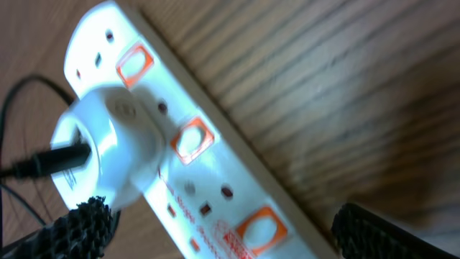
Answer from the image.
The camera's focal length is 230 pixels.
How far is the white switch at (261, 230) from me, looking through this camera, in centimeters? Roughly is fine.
around 11 centimeters
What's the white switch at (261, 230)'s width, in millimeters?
around 11 millimeters
